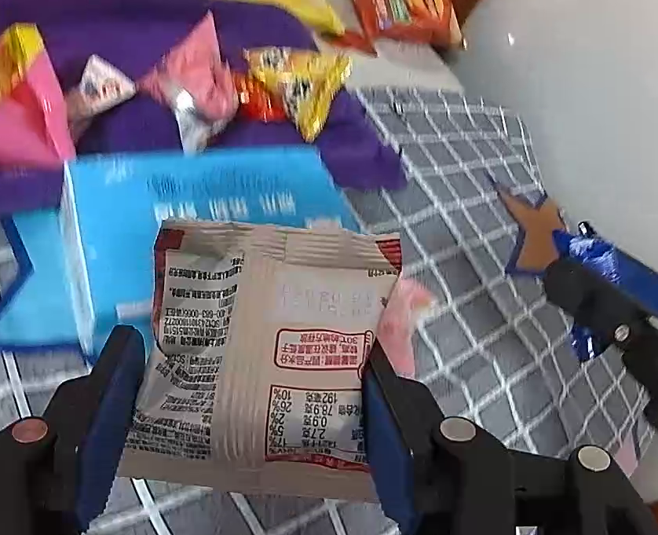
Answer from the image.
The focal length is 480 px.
Question: what depth is the pink wrapper at column 404, row 321 at
[inches]
Answer: approx. 12.0 inches

Question: How far into the scene is pixel column 308, row 245, counting from the camera in inches?
Answer: approx. 4.6 inches

Question: How far is the pale grey snack packet at column 263, row 345 from me, looking through this camera in inches?
Answer: approx. 4.1 inches

Question: Depth comparison between pixel column 466, row 272 and pixel column 135, row 455: which is farther?
Answer: pixel column 466, row 272

Question: How far is the pale grey snack packet at column 263, row 345 away from pixel column 464, row 24 in inches?
Answer: approx. 29.6 inches

Question: Checking: how far is pixel column 547, row 383 from the pink wrapper at column 404, row 321 in inches?
Answer: approx. 6.1 inches

